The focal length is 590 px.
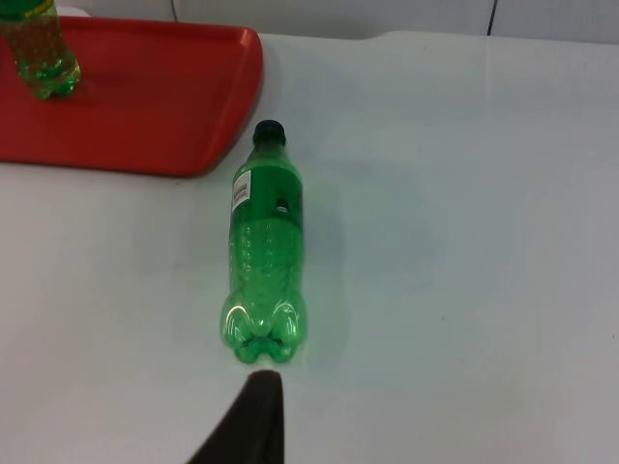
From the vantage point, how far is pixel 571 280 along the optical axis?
1.585ft

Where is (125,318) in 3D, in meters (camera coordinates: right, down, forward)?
(-0.144, 0.055, 0.467)

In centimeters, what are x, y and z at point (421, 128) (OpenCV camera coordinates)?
(11.7, -12.5, 61.2)

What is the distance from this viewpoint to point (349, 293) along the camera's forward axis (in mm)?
480

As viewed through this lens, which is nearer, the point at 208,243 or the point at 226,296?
the point at 226,296

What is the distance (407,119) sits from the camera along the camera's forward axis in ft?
2.04

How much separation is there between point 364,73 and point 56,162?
344mm

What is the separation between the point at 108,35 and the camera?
0.72 metres

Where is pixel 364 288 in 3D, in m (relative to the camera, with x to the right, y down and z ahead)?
(0.046, 0.033, 0.482)

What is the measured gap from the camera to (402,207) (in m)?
0.54

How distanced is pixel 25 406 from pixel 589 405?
1.300ft

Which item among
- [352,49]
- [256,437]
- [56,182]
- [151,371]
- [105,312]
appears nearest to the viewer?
[256,437]

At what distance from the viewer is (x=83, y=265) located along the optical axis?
1.647 feet

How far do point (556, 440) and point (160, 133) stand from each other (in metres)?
0.45

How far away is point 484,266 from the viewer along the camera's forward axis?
1.624 ft

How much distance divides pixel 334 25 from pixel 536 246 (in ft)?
1.31

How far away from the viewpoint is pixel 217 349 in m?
0.45

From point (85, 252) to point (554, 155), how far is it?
17.64 inches

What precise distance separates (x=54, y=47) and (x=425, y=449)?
20.74 inches

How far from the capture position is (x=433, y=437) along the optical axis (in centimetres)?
40.2

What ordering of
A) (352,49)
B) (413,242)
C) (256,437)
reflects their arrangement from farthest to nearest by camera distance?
(352,49) → (413,242) → (256,437)

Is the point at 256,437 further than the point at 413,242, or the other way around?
the point at 413,242

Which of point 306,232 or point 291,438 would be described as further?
point 306,232
